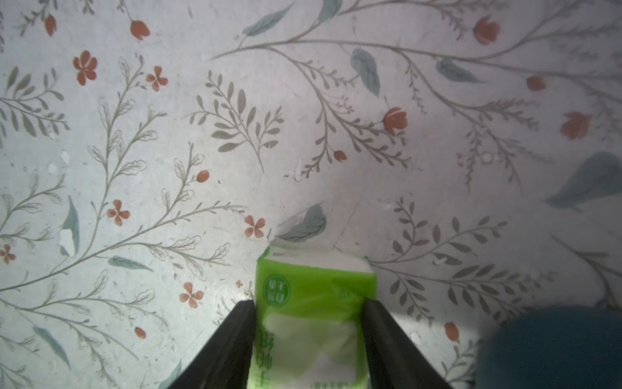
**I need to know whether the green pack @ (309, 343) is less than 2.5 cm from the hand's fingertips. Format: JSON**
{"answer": true}

